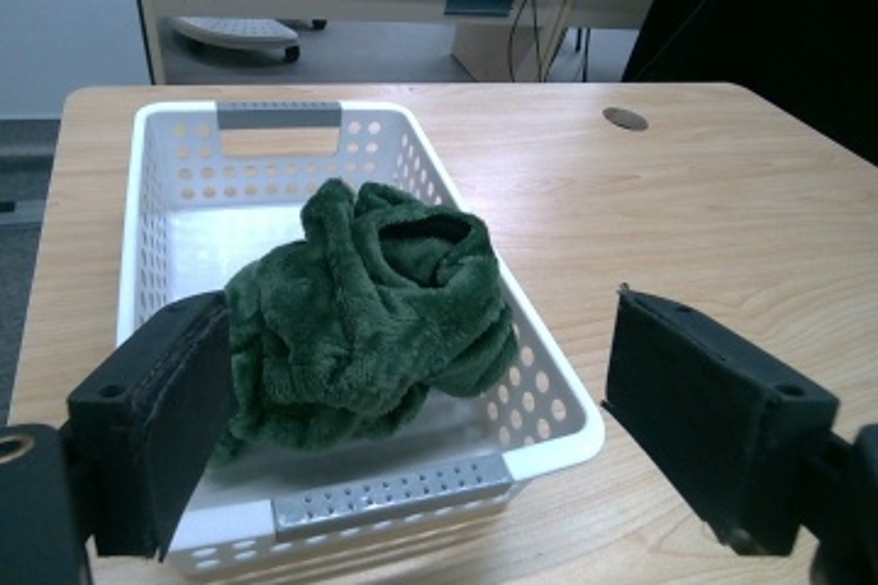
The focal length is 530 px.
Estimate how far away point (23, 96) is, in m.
1.310
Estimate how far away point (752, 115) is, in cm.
61.8
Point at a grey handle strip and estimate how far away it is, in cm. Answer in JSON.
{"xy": [332, 508], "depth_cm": 16.5}
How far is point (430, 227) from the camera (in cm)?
24.3
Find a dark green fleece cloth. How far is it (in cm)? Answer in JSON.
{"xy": [371, 318], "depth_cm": 19.9}
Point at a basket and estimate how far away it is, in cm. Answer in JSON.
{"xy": [215, 193], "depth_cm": 36.1}
